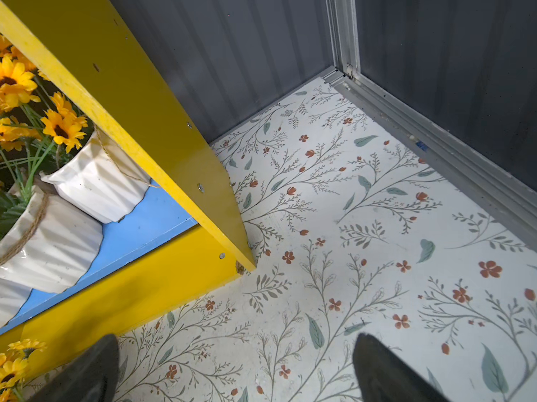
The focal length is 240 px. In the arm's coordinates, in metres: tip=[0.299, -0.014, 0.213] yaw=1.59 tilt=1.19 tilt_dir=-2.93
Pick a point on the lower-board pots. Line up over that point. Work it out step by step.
Lower-board pots: pixel (52, 246)
Going straight down, the gripper lands at: (330, 393)
Offset right in the picture ≈ -0.215 m
Offset up in the picture ≈ 0.103 m
Picture right, in the arm's axes = (cos(yaw), sin(yaw)) = (cos(1.59), sin(1.59)) = (-0.019, 1.000)
Picture up, in the arm's axes = (-sin(yaw), cos(yaw)) = (-1.000, -0.019)
Move = offset right × picture right + offset up × picture up = -0.215 × (-0.019, 1.000) + 0.103 × (-1.000, -0.019) = (-0.099, -0.217) m
Goal = tip + move = (0.299, -0.014) + (-0.099, -0.217) = (0.200, -0.231) m
Length of the move = √((-0.099)² + (-0.217)²) = 0.239 m
Lined up before the move (within 0.02 m)? 0.239 ≥ 0.02, so no
